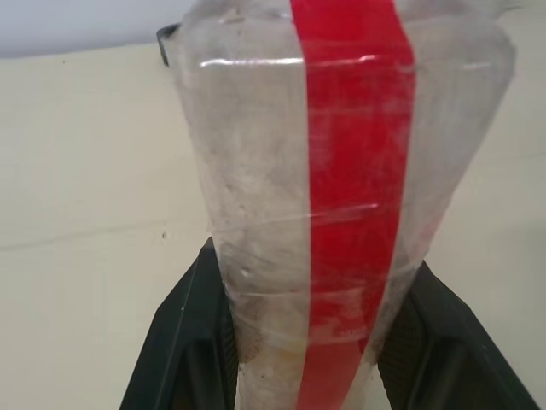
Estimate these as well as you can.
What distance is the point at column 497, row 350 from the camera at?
6.1 centimetres.

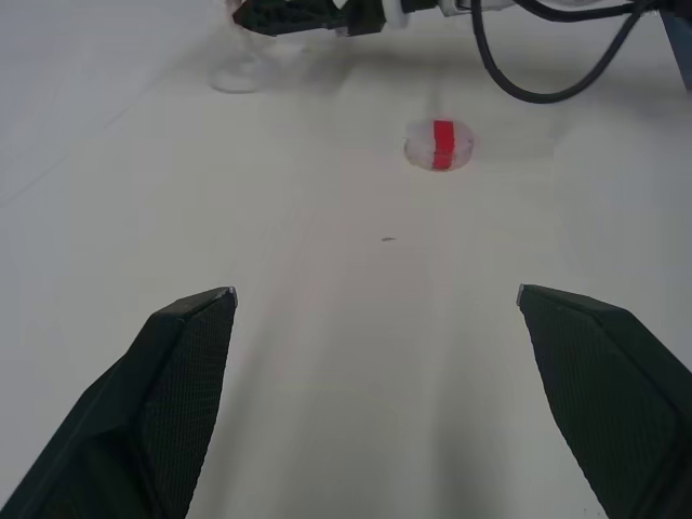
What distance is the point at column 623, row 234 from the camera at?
22.1 centimetres.

